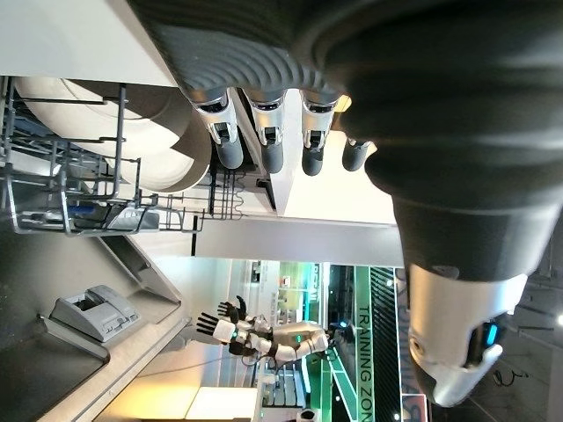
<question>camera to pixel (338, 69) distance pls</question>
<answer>Somewhere near 0.063 meters.</answer>
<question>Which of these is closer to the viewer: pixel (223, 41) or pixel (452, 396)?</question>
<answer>Closer: pixel (223, 41)</answer>
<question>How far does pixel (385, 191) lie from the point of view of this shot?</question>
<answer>0.072 meters, roughly.</answer>
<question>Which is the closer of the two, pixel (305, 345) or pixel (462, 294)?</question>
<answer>Pixel (462, 294) is nearer the lens.</answer>
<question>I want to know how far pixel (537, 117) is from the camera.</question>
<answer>Maybe 0.048 meters.</answer>
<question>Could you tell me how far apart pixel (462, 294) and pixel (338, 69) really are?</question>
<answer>It comes to 0.066 meters.</answer>
